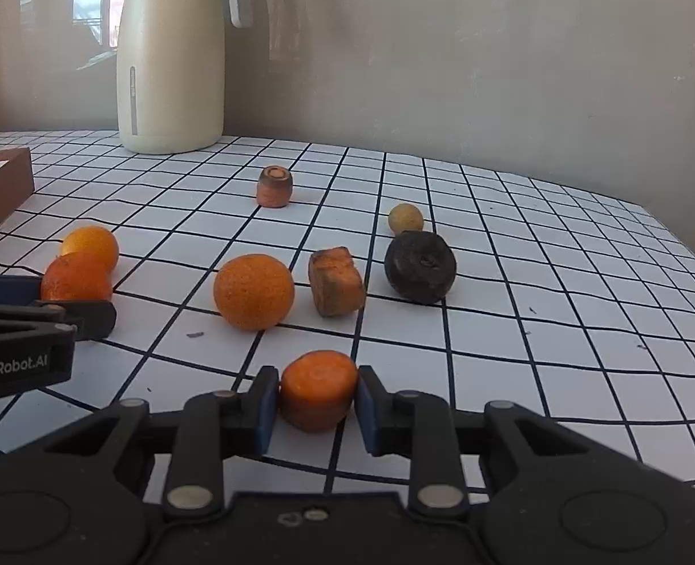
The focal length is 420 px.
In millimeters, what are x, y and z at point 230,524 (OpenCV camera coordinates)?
(-16, 34, 51)

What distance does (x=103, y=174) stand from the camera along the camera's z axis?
37.6cm

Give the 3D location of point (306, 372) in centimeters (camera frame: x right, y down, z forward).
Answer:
(-1.3, 2.9, 13.4)

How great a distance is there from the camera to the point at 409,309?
9.35 inches

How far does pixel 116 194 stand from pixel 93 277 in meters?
0.188

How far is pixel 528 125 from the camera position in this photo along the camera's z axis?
1.629 ft

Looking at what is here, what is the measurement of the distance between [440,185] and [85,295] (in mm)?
349

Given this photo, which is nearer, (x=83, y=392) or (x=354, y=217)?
(x=83, y=392)

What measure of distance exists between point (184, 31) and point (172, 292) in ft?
1.047

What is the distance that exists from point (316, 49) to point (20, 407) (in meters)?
0.503

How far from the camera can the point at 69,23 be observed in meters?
0.477

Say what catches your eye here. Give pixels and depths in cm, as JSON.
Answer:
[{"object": "blunt carrot stub", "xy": [319, 390], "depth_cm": 13.0}]

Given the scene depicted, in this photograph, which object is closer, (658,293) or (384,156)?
(658,293)

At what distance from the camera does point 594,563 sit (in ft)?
0.131

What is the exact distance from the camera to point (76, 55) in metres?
0.505

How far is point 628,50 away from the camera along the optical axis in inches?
16.39

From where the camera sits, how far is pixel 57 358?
0.114 meters

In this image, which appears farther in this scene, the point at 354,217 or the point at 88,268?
the point at 354,217
